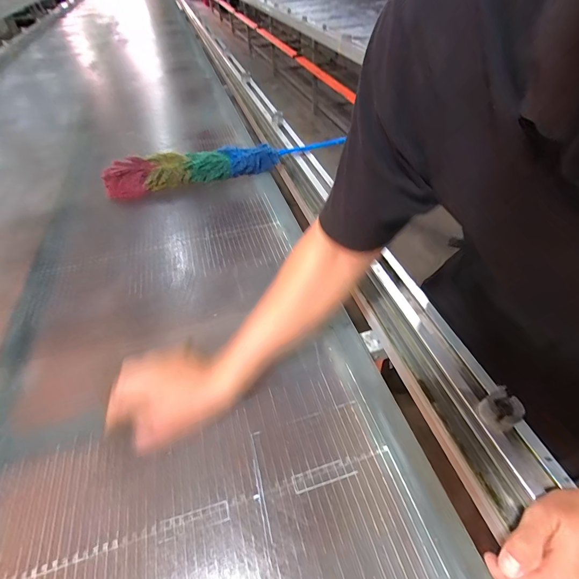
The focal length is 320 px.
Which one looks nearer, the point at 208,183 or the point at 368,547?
the point at 368,547

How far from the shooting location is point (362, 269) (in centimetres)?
40.2

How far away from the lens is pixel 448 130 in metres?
0.225

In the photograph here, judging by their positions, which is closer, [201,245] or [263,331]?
[263,331]

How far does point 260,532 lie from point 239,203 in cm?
66.0

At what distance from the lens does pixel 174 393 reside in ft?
1.326

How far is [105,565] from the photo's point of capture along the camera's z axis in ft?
1.077

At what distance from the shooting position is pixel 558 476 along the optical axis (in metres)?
0.342

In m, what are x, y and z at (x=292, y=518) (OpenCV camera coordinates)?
(0.004, 0.251, 0.349)

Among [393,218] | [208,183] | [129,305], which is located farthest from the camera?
[208,183]

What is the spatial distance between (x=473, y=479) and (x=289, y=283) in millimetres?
315

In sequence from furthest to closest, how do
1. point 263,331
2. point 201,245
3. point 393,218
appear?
point 201,245
point 263,331
point 393,218

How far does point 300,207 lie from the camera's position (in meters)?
0.814

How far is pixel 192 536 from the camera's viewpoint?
13.44 inches

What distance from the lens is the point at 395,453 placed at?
391 mm

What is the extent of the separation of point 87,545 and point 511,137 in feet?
1.766

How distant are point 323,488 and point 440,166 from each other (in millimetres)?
356

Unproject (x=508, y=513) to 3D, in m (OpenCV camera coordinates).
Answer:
(0.238, 0.244, 0.346)

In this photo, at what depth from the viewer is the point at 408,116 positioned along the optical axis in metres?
0.235

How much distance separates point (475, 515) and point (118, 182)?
141.3 cm

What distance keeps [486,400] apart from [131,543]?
16.83 inches

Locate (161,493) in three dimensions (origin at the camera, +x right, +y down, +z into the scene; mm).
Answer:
(-149, 237, 370)
